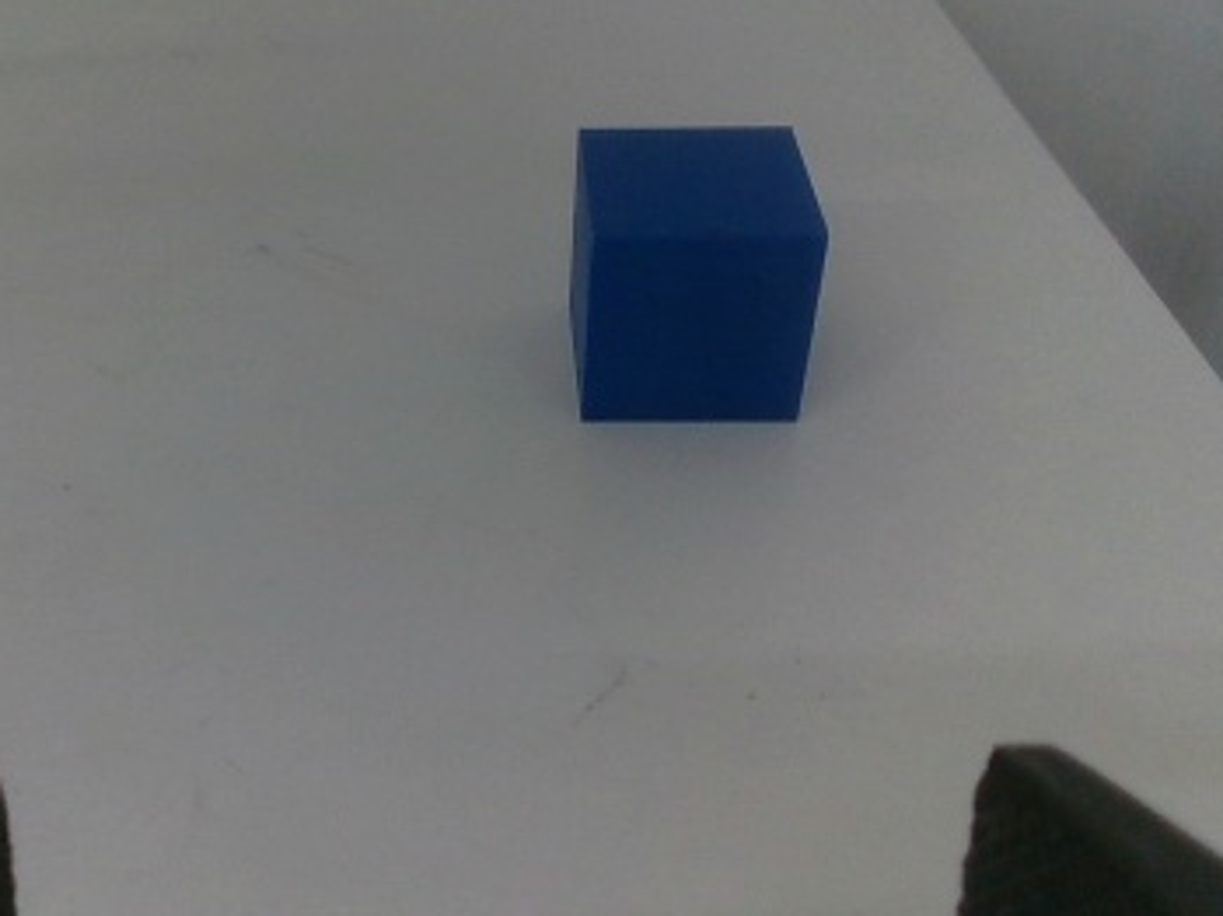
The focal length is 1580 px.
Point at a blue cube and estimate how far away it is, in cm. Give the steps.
Location: (700, 232)
Edges: (698, 131), (698, 417)
Span in the image = 417 − 131 = 286 px
Actual span ≈ 6.8 cm
Distance = focal length × actual span ÷ span in the image = 1580 × 6.8 ÷ 286 = 37.6 cm
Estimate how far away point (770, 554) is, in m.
0.336
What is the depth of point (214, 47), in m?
0.538
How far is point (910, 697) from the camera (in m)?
0.303
